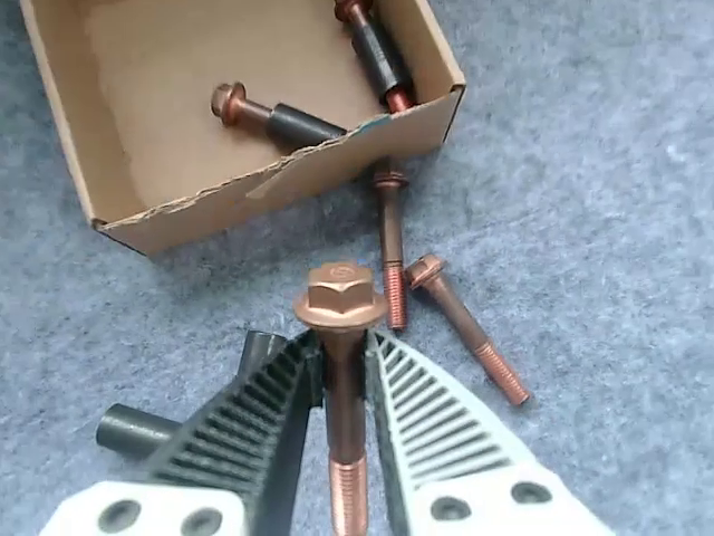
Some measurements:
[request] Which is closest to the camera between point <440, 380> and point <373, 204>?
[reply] point <440, 380>
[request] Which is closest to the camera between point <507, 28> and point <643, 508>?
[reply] point <643, 508>
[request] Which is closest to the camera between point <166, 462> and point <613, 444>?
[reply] point <166, 462>
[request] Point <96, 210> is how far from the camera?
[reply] 18.8cm
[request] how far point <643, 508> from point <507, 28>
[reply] 22.9cm
